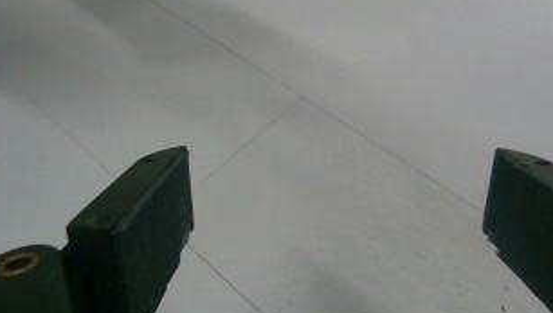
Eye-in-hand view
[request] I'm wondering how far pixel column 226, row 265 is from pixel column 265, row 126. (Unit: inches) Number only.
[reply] 2.7
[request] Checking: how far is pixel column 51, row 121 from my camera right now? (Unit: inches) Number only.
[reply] 7.5
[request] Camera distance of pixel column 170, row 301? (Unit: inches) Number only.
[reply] 5.7
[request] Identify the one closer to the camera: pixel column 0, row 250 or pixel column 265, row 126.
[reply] pixel column 0, row 250
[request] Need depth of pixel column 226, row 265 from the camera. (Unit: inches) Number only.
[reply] 6.0
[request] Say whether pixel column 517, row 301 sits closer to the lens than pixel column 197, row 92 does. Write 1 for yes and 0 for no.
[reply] 1
